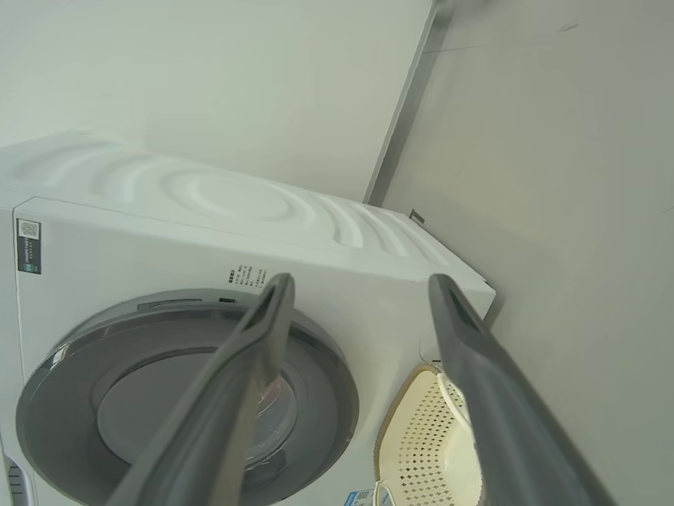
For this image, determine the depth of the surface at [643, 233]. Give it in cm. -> 41.0
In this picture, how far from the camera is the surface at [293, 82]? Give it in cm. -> 93.0
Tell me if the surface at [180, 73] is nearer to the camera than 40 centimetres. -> nope
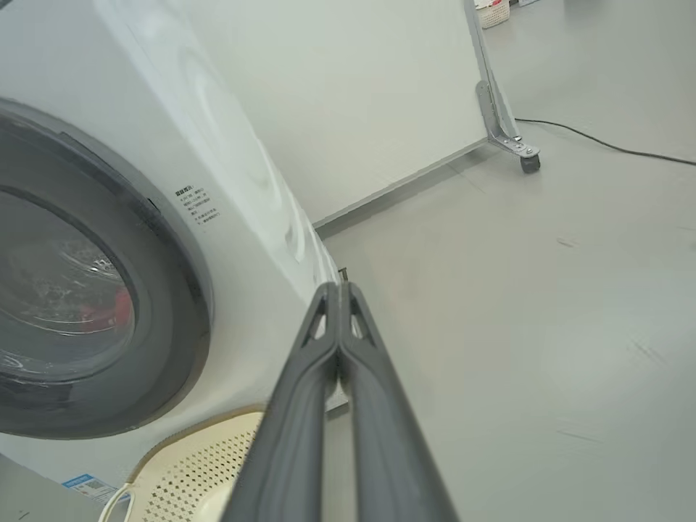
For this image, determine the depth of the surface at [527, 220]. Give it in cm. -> 82.6
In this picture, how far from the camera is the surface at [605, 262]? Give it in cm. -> 64.2
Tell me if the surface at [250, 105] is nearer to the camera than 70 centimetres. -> nope
